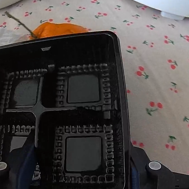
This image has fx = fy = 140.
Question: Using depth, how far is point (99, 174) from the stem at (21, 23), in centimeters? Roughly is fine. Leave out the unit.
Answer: 21

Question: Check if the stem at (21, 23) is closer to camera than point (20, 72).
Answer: No

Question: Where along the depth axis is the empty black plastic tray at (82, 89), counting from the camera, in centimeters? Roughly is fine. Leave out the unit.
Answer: 13

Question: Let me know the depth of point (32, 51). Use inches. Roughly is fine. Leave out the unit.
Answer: 5

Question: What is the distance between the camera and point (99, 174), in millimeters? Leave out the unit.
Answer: 99

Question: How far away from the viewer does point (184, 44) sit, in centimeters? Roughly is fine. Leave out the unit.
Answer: 19

